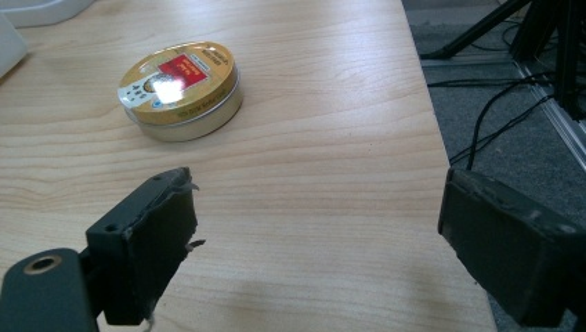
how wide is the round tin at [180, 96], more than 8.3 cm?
no

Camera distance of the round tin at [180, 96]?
~161 mm

